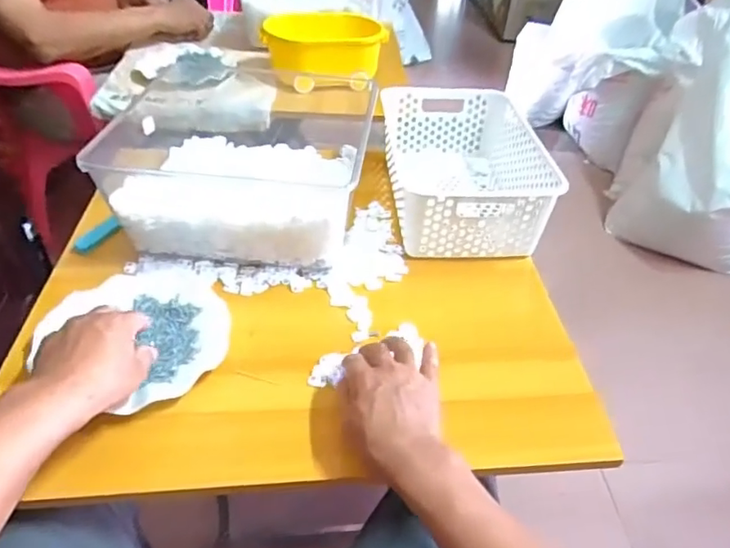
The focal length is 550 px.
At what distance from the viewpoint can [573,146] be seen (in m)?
2.010

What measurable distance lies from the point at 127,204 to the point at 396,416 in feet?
1.329

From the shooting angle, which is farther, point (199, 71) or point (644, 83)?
point (644, 83)

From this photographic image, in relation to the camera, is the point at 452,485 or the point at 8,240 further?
the point at 8,240

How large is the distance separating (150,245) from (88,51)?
71.4cm

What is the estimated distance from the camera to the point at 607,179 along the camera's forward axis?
1868 millimetres

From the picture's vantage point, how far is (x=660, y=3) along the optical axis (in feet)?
6.578

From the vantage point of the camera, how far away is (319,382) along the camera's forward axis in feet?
1.835

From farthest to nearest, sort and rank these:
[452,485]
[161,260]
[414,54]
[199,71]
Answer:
[414,54] > [199,71] > [161,260] > [452,485]

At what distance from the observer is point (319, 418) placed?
0.526 metres

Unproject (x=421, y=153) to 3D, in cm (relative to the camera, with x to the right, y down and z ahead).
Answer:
(9.4, -20.0, 91.0)

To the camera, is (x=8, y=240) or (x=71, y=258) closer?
(x=71, y=258)

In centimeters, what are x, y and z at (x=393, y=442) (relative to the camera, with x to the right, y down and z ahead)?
(2.3, 13.3, 43.3)

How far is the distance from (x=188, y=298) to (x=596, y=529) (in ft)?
2.718

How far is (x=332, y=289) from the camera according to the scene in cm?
66.2

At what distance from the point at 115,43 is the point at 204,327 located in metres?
0.866

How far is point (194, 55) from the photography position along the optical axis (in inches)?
45.31

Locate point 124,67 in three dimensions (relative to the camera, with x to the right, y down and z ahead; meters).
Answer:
(-0.473, -0.407, 1.109)

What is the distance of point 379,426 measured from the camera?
0.447m

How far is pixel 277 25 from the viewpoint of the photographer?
3.488 ft

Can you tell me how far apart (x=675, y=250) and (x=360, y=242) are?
124.8 centimetres

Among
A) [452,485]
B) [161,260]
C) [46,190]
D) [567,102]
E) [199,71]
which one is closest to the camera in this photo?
[452,485]

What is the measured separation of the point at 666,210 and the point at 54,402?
151.3cm
